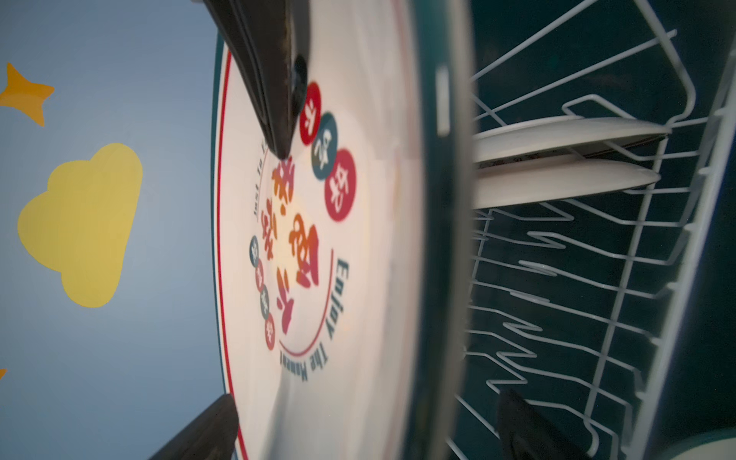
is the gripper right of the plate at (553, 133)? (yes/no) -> No.
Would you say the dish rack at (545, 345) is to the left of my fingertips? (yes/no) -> No.
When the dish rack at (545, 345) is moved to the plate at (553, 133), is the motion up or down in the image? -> up
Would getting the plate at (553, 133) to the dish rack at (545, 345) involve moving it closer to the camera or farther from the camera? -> farther
